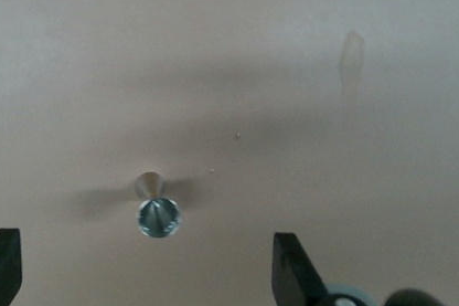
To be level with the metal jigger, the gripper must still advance 31.8 cm.
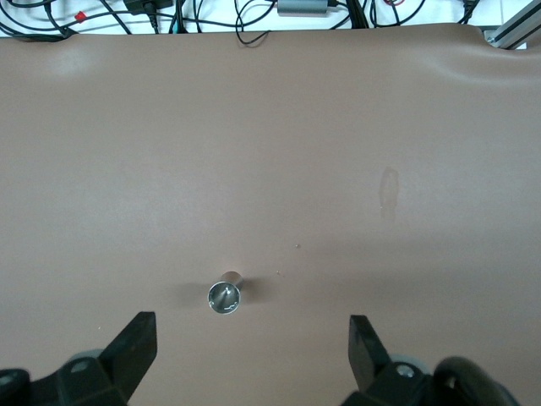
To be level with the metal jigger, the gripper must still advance 33.2 cm.
